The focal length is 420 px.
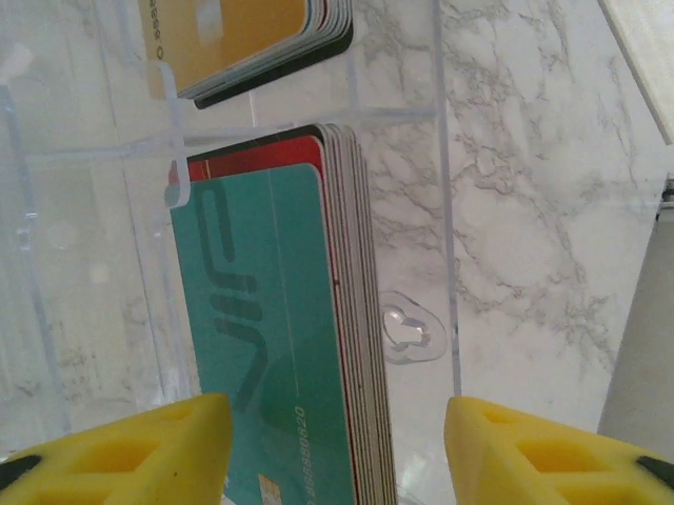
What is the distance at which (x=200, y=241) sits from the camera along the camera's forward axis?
94 mm

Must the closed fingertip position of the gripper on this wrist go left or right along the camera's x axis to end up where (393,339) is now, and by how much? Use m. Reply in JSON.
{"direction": "right", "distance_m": 0.029}

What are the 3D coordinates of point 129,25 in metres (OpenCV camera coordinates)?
(-0.069, -0.076, 0.135)

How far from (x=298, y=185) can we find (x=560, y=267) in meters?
0.30

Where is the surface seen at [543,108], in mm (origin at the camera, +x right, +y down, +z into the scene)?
(143, -102, 284)

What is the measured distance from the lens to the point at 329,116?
0.600 feet

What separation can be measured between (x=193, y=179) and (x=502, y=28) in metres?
0.24

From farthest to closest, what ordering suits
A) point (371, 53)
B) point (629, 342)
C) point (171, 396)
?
point (629, 342), point (371, 53), point (171, 396)

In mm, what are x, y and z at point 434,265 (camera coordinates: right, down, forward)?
(54, 5, 231)

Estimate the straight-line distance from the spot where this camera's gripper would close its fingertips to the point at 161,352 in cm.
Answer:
8.6

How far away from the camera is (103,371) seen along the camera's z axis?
139mm

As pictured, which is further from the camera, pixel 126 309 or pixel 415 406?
pixel 415 406

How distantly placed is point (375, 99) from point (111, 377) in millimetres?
161

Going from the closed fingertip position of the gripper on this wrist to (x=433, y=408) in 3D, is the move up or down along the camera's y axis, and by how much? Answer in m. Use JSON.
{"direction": "down", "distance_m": 0.053}

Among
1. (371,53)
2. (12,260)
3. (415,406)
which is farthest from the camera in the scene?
(415,406)

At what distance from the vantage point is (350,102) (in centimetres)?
18.9

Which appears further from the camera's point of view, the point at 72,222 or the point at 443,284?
the point at 443,284

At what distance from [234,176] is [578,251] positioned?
32.9 centimetres

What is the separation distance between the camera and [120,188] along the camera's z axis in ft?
0.45

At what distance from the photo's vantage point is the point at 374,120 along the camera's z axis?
0.20 meters

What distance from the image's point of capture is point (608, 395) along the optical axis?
1.275ft

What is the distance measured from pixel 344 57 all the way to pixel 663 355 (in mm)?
474

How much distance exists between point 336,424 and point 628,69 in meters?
0.43

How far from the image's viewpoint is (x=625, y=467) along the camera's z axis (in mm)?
61

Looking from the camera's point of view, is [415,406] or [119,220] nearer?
[119,220]

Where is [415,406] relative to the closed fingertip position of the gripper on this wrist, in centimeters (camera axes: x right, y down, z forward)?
(4.3, 4.8, 13.8)

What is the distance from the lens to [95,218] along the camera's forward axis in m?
0.13
